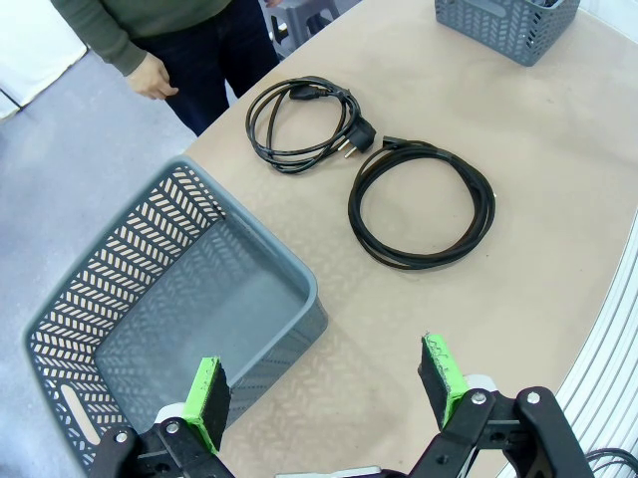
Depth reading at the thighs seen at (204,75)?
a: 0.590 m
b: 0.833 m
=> b
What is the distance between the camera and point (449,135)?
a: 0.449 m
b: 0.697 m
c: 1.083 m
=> a
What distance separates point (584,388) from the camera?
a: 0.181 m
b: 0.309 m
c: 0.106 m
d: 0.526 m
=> b
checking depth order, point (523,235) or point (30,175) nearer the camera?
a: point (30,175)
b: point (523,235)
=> b
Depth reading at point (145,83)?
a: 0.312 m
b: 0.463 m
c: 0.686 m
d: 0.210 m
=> c
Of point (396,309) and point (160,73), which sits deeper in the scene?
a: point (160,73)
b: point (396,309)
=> a
